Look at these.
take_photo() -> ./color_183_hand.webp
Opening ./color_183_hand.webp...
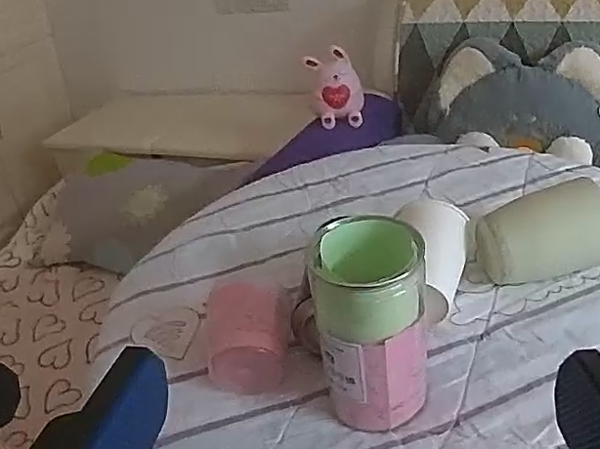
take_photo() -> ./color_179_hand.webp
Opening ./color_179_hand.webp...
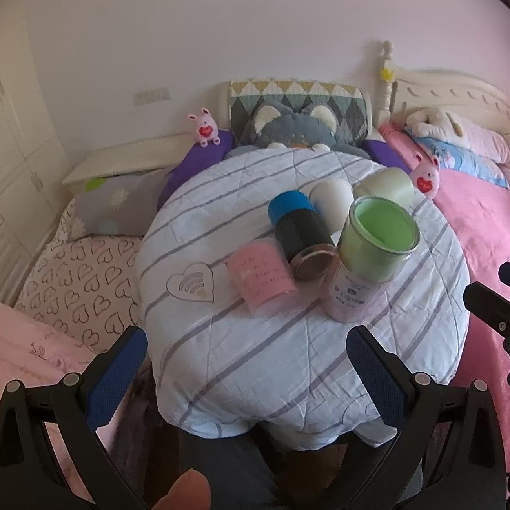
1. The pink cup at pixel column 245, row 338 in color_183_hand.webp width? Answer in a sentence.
A grasp on the pink cup at pixel column 245, row 338 in color_183_hand.webp requires a jaw opening of about 6.3cm.
